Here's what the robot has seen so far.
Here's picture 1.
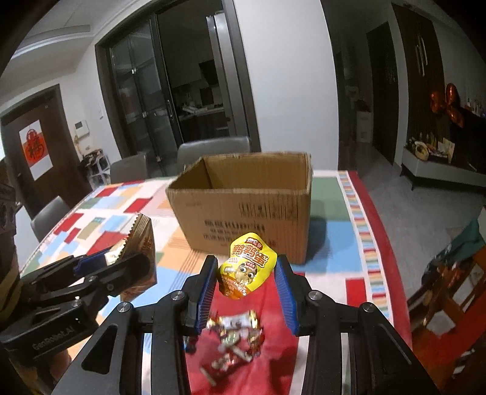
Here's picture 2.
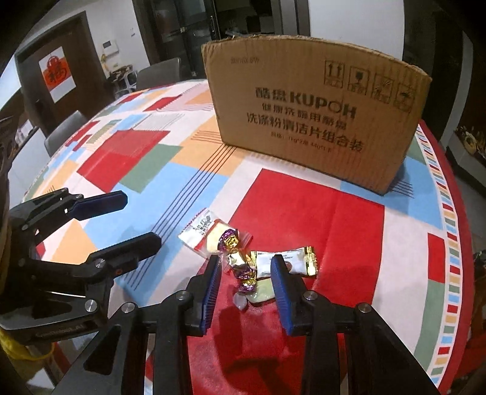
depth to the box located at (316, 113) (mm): 154
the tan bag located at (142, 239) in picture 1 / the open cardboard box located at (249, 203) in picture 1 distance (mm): 157
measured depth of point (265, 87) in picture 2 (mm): 159
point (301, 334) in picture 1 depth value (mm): 64
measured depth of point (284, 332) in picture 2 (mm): 123
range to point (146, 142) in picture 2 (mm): 320
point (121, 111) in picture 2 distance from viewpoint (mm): 554
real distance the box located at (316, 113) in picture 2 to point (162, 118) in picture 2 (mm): 378
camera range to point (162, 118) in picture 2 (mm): 384
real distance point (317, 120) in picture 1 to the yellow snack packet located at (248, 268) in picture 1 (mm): 1317
